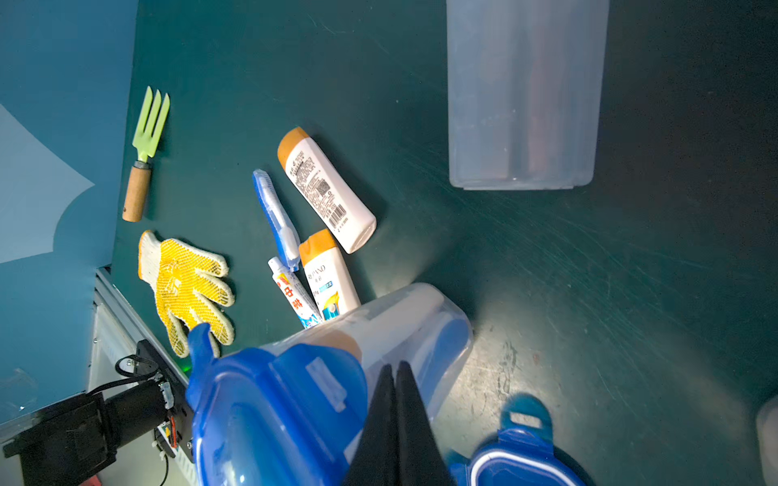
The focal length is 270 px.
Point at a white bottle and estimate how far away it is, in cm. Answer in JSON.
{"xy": [349, 220], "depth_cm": 22.3}
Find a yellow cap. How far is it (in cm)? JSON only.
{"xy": [296, 135], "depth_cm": 25.3}
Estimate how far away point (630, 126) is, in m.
0.158
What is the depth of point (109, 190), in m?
0.505
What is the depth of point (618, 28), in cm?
15.9
